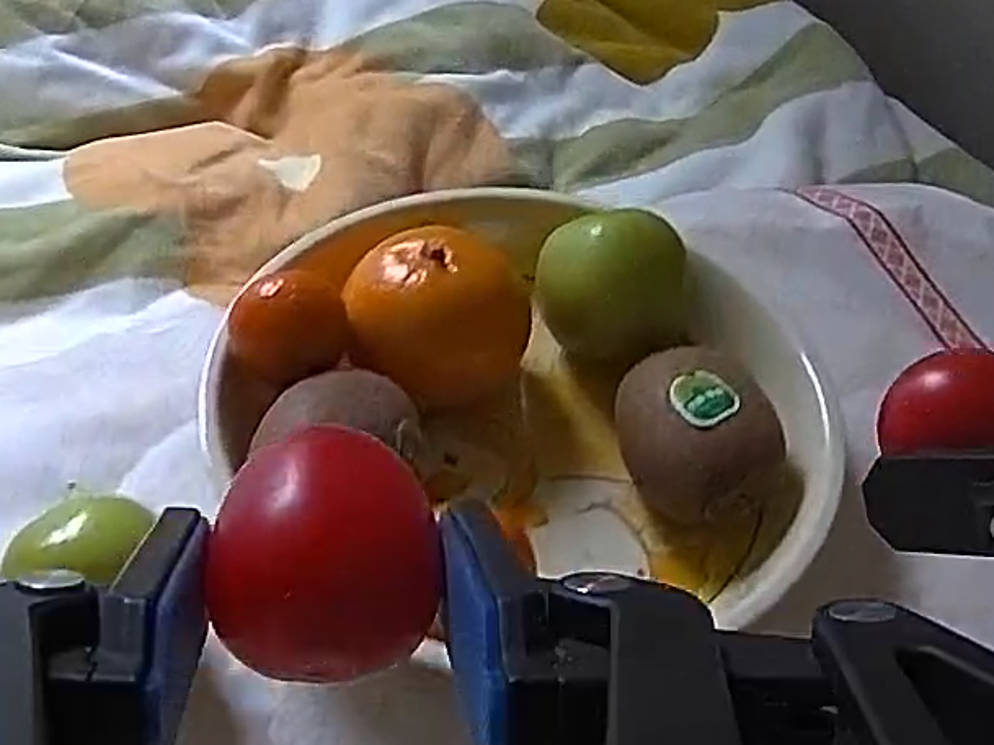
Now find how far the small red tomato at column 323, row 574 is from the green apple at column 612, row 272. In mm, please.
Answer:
About 280 millimeters, straight-line.
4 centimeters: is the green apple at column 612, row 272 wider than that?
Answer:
Yes
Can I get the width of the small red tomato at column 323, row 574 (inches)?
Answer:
1.1 inches wide.
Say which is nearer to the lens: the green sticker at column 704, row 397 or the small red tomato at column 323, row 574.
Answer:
That's the small red tomato.
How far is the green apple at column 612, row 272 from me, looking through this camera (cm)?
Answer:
Approximately 39.5 centimeters.
